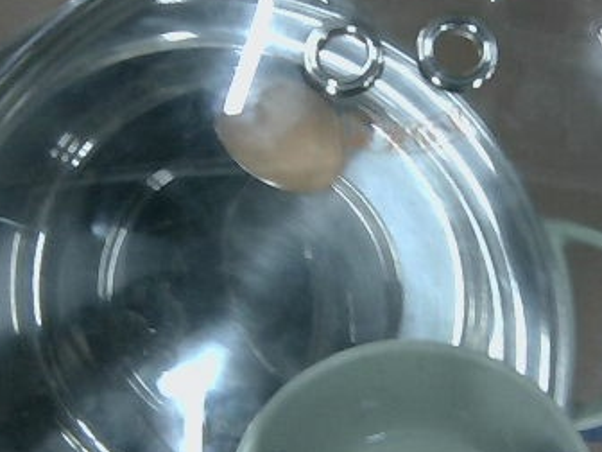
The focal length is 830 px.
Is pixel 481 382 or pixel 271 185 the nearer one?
pixel 481 382

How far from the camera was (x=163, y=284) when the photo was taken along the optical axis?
258mm

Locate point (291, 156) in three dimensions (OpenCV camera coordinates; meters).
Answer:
(-0.003, -0.022, 0.262)

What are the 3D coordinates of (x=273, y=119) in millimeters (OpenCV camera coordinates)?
(-8, -31, 243)

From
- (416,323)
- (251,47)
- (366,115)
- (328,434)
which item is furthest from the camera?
(416,323)

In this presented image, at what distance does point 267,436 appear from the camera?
0.155m

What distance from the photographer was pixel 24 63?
184 millimetres

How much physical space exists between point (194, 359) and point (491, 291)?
0.354 ft

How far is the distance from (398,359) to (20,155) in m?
0.103

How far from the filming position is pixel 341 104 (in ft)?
0.791

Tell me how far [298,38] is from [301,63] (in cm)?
1.1

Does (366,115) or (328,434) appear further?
(366,115)

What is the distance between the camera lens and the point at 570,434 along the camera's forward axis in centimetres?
15.3

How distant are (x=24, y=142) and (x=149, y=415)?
9.3 cm

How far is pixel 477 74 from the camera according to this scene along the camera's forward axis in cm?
23.9

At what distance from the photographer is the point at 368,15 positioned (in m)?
0.208

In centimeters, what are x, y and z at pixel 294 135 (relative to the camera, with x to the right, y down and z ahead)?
(-0.2, -2.8, 25.4)

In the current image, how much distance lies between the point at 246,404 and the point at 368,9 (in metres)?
0.131

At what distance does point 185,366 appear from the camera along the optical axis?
257 millimetres

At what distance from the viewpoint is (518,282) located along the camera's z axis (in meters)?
0.291

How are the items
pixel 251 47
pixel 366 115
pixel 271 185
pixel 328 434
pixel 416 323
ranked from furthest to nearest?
pixel 416 323 → pixel 271 185 → pixel 366 115 → pixel 251 47 → pixel 328 434

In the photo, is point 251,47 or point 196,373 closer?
point 251,47
